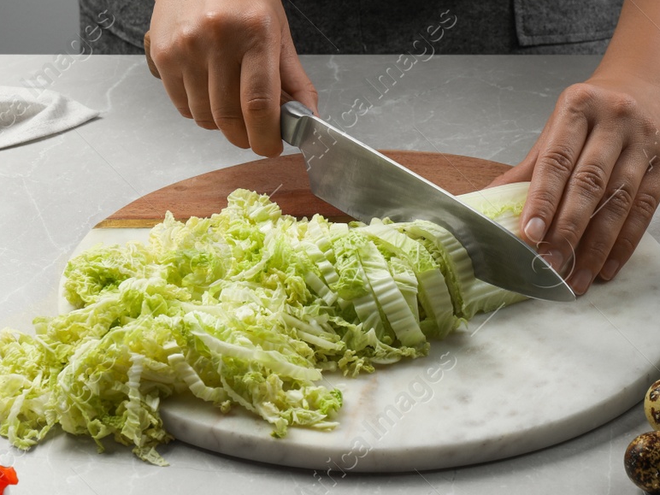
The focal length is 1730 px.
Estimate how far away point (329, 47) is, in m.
1.313
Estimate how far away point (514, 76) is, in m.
1.277
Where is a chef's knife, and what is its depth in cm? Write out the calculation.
Pixel: (413, 200)
Edges: (281, 126), (574, 298)
Size in pixels = √((574 - 281)² + (298 - 126)²) = 340 px
True size ≈ 19.2 cm
Depth = focal length × true size / size in pixels = 1730 × 19.2 / 340 = 97.7 cm
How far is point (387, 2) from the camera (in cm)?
128.5
